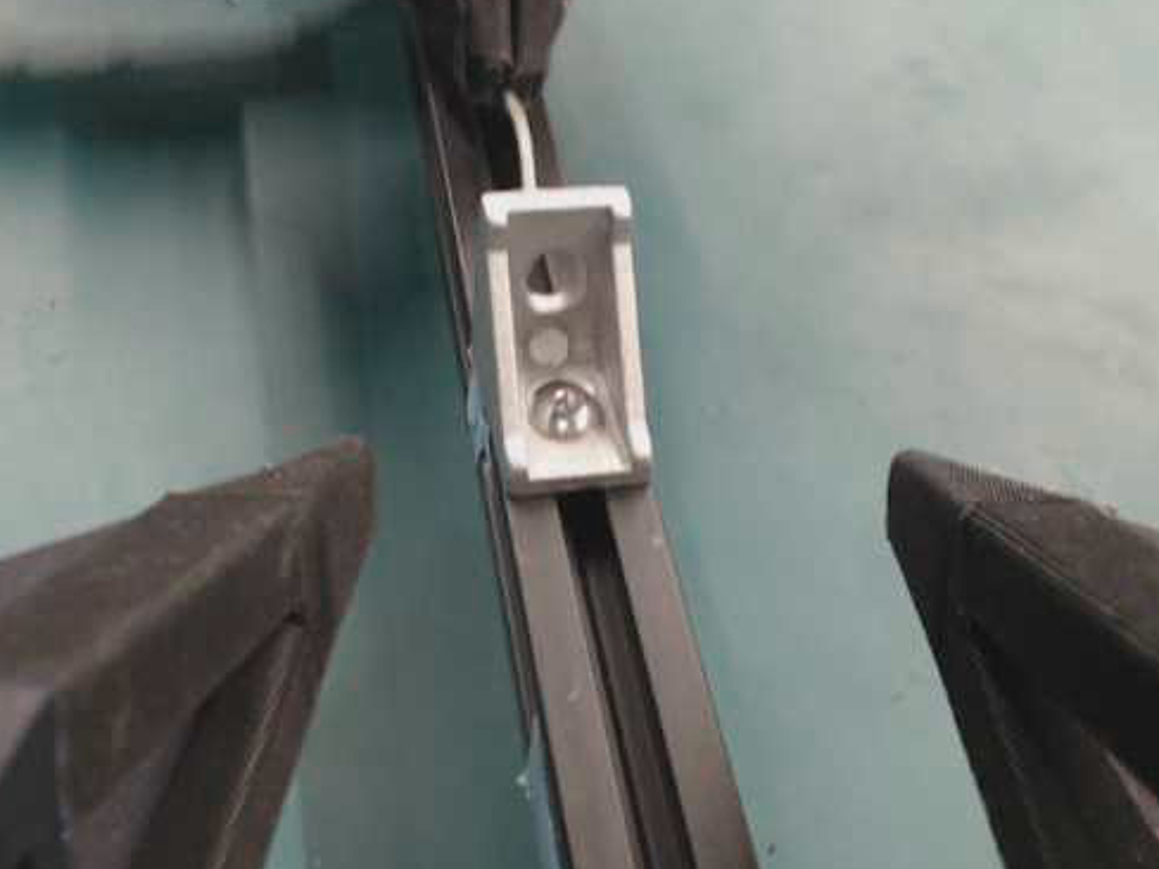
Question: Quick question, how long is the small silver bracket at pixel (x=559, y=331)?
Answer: about 1.5 in

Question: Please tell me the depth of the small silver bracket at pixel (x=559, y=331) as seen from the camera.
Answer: about 7.9 in

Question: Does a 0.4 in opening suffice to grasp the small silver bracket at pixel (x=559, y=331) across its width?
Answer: no

